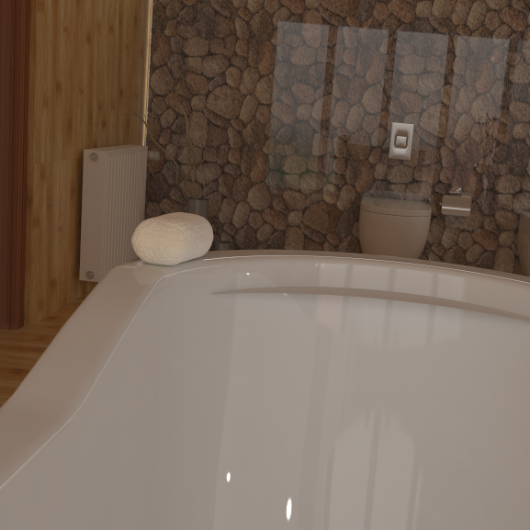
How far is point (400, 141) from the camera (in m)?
4.498
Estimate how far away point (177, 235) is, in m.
1.288
